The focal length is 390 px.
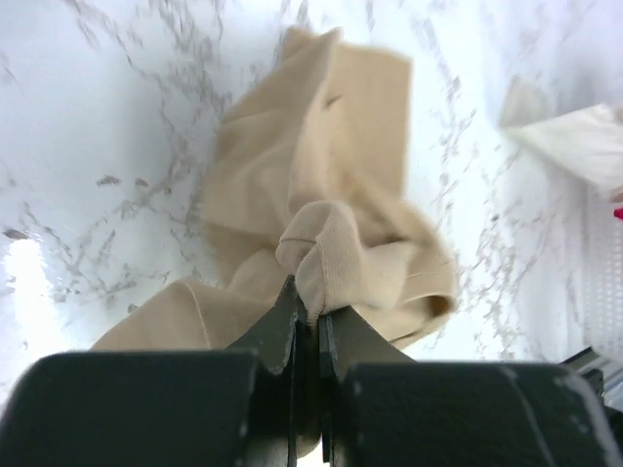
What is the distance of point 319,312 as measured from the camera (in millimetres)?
104

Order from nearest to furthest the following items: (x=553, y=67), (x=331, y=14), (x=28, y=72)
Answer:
1. (x=28, y=72)
2. (x=331, y=14)
3. (x=553, y=67)

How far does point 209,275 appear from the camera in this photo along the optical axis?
0.300 m

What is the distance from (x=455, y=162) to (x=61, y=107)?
364 millimetres

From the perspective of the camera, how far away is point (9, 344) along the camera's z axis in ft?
0.796

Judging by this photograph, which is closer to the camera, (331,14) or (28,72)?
(28,72)

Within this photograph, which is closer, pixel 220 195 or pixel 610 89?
pixel 220 195

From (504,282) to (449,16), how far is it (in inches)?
12.35

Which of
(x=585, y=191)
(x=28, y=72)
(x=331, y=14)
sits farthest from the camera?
(x=585, y=191)

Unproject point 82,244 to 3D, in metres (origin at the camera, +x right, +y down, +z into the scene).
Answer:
(-0.153, 0.008, 0.259)

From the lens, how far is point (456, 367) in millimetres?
33

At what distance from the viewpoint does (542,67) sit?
19.31 inches

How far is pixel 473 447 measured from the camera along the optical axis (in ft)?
0.094

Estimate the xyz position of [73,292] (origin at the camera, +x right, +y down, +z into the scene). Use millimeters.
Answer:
(-159, 39, 257)

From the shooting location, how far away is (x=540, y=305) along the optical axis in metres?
0.512

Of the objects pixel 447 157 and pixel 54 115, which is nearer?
pixel 54 115

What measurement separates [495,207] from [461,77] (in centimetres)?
15.5

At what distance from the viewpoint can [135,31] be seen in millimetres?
268

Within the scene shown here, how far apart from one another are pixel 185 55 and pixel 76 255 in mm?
162

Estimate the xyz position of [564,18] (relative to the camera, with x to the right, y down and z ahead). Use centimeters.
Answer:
(34.0, -29.0, 50.9)

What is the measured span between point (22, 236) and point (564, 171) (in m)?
0.607

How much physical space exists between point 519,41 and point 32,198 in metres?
0.530

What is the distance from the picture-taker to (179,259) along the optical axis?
28.9cm
